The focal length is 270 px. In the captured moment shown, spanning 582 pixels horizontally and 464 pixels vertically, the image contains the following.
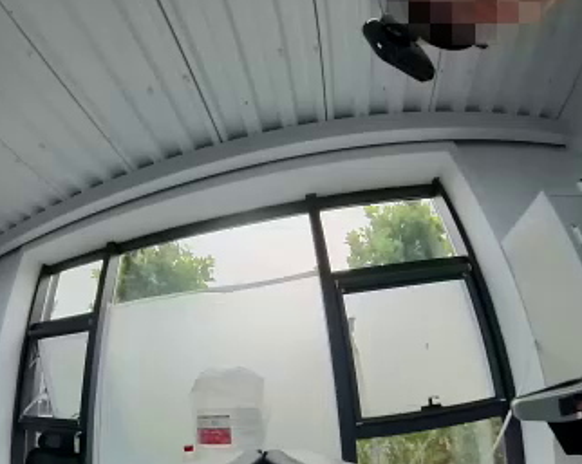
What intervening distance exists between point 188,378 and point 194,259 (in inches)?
34.79

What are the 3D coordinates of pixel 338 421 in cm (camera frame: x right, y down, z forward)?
(26.8, 92.1, 113.3)

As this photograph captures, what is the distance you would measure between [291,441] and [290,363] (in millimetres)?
435

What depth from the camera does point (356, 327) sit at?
1.46 metres

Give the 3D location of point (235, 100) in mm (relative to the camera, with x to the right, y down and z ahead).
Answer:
(-330, -860, 1764)

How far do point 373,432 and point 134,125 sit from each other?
2.35 m

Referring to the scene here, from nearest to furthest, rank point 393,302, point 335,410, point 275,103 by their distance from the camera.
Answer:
point 335,410, point 393,302, point 275,103

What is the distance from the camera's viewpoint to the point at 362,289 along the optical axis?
5.244ft

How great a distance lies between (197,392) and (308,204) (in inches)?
59.26

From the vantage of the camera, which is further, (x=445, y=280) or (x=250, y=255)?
(x=250, y=255)

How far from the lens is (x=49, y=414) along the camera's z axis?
132.6 centimetres

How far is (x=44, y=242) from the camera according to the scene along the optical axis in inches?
75.95

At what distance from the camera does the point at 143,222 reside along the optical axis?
200.3 cm

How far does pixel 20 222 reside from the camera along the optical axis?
79.51 inches

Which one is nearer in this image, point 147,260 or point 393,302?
point 393,302

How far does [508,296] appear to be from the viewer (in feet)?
4.17

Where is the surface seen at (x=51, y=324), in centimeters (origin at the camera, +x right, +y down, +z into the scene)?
(-206.8, 65.7, 174.3)

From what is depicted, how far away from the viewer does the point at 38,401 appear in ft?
4.59

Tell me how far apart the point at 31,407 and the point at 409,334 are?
2.97 metres

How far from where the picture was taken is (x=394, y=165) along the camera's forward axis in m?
1.91

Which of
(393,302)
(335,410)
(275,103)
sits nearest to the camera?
(335,410)

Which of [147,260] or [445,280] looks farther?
[147,260]

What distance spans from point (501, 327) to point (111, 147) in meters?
2.75
